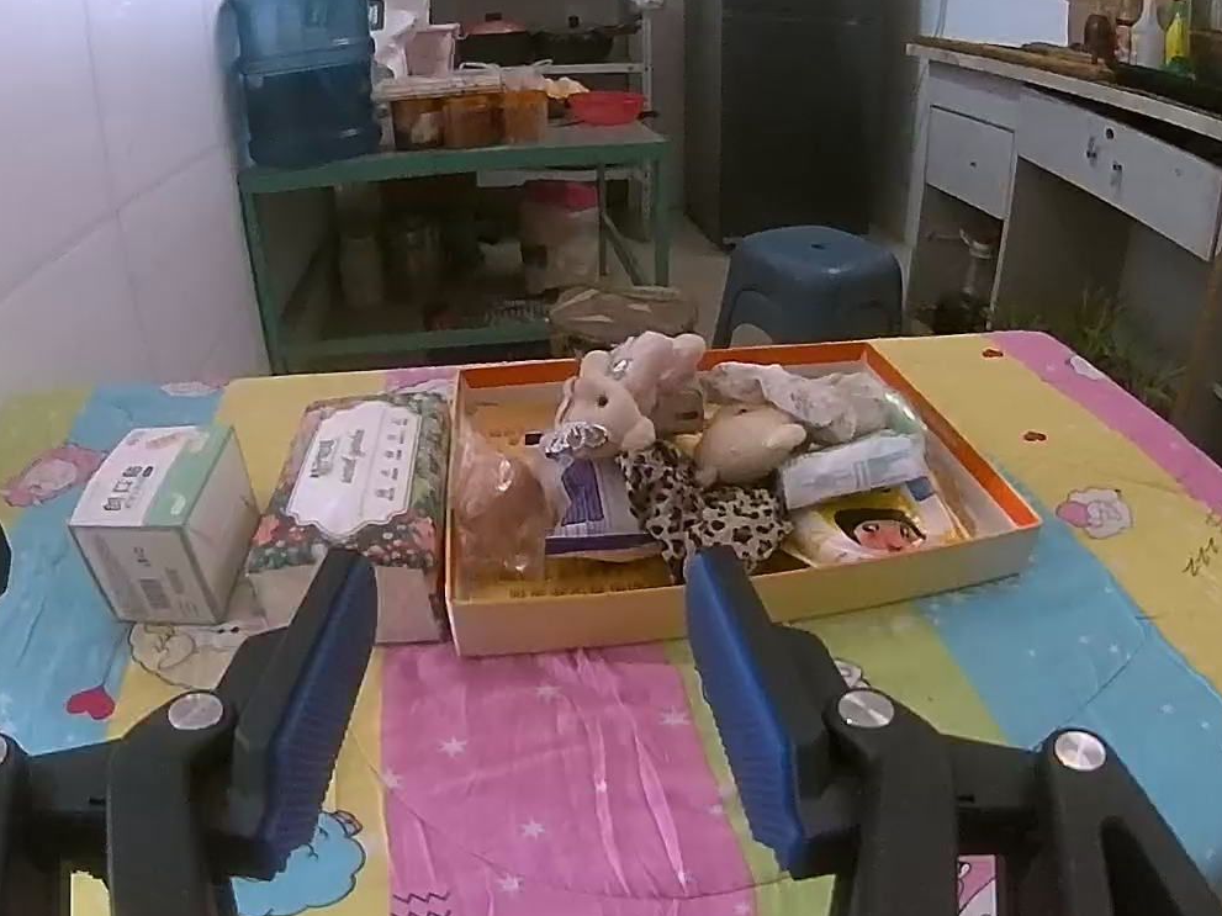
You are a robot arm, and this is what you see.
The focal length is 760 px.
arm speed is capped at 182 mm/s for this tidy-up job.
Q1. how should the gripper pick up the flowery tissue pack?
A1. grip it gently across its sides so the soft pack doesn't get crushed.

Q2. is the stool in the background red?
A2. no, the stool is blue.

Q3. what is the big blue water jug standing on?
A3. the green-framed table

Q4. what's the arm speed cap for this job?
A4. 182 mm/s

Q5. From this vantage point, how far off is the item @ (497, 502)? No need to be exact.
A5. Approximately 36 centimetres.

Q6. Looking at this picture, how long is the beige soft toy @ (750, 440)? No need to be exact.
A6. Approximately 6 centimetres.

